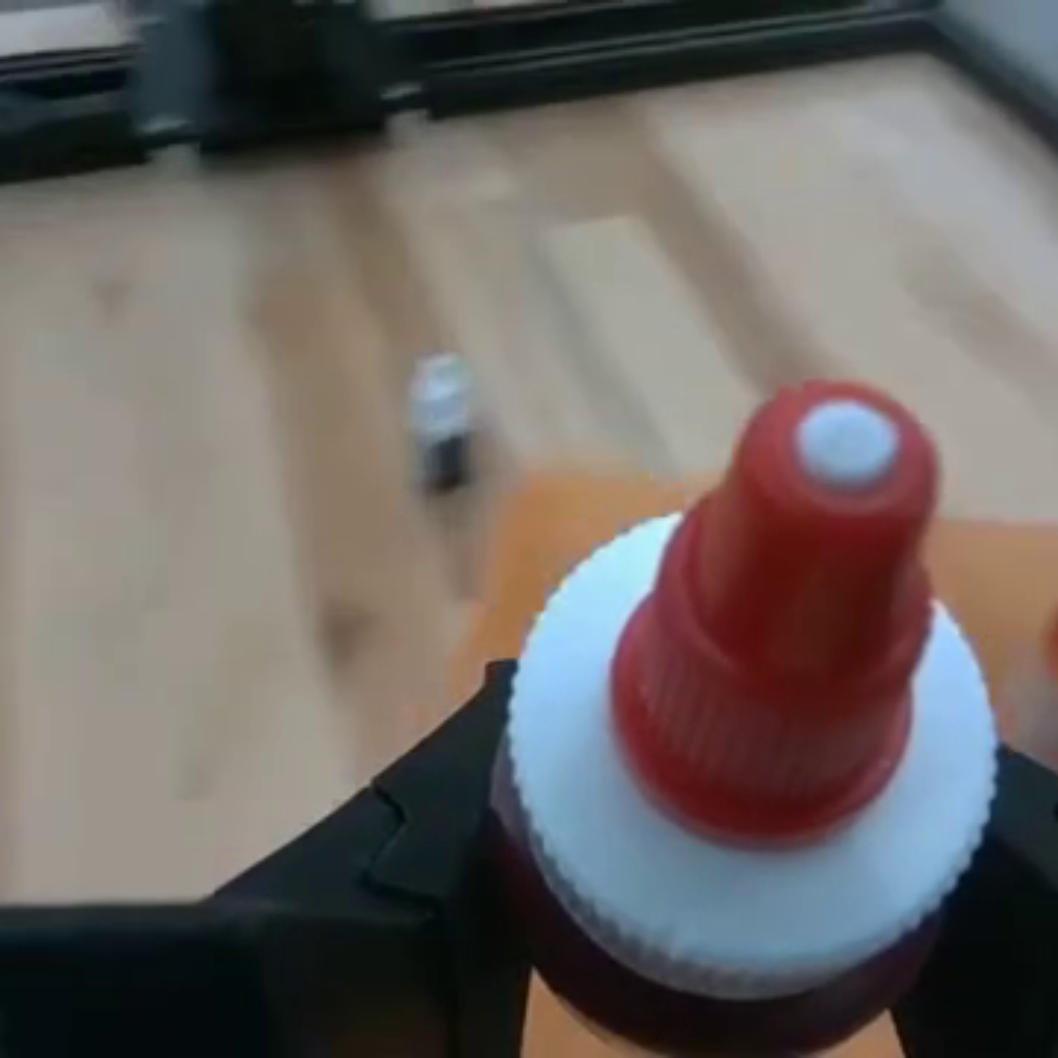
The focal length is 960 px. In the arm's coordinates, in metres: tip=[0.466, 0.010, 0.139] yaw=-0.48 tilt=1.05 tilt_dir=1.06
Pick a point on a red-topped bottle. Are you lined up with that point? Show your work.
Red-topped bottle: pixel (762, 733)
Spot straight below the gripper: (603, 1024)
Gap right in the image ≈ -0.004 m
Gap up in the image ≈ -0.028 m (measured parallel to the ground, though from here the point appears above the landing spot)
Image right, in the arm's axes = (cos(yaw), sin(yaw)) = (cos(-0.48), sin(-0.48)) = (0.887, -0.462)
Image up, in the arm's axes = (-sin(yaw), cos(yaw)) = (0.462, 0.887)
Move = gap right × image right + gap up × image up = -0.004 × (0.887, -0.462) + (-0.028) × (0.462, 0.887) = (-0.016, -0.023) m
Goal = tip + move = (0.466, 0.010) + (-0.016, -0.023) = (0.450, -0.013) m
Distance to move = √((-0.016)² + (-0.023)²) = 0.028 m
Lined up (within 0.02 m)? 0.028 ≥ 0.02, so no
